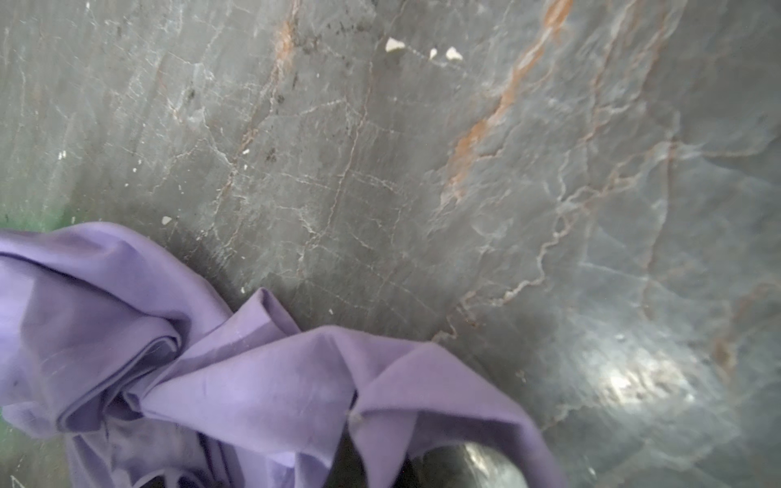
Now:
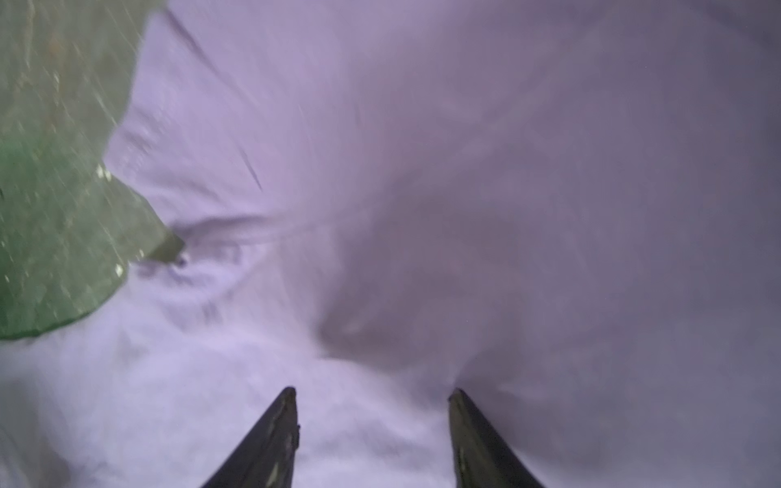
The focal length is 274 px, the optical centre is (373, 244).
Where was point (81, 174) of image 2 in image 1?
[51, 166]
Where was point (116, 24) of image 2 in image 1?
[64, 59]
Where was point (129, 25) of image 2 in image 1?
[70, 55]
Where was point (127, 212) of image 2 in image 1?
[75, 172]
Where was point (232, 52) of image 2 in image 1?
[114, 33]
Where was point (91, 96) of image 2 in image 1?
[55, 111]
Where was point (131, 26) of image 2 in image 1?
[71, 55]
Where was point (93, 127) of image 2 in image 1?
[56, 129]
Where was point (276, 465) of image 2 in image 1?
on the gripper
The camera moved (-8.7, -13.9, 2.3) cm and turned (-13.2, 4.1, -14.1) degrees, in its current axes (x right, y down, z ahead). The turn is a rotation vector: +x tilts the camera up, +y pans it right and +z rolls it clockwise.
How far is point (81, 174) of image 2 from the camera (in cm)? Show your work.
Match in image 1: (51, 166)
Lens distortion: small
Without the rotation = (51, 166) rotated by (13.2, -4.1, 14.1) degrees = (-9, -24)
Disparity in y = -24 − 174 = -198 px
Pixels from centre = -24 − 244 = -268 px
Depth = (focal length × move down − pixels from centre × move ahead) / disparity = (274 × (-13.9) − (-268) × 2.3) / (-198) = (-3808.6 − (-616.4)) / (-198) = -3192.2 / (-198) = 16.1 cm
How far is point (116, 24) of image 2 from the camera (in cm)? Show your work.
Match in image 1: (64, 59)
Lens distortion: small, but non-square pixels can throw off triangulation
Estimated depth ≈ 13.5 cm
